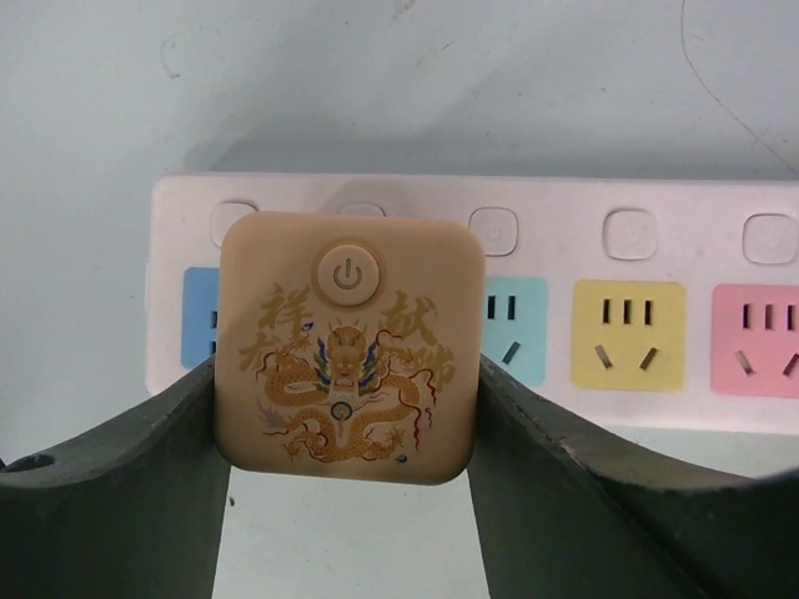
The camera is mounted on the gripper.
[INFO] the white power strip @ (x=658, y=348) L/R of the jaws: right
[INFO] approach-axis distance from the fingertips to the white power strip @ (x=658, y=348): 0.012 m
